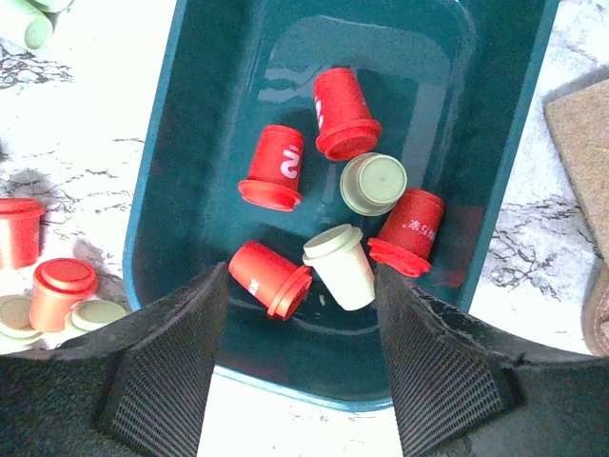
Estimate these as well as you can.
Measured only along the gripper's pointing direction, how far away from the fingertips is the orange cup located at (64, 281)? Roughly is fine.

0.04 m

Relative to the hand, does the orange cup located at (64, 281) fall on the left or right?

left

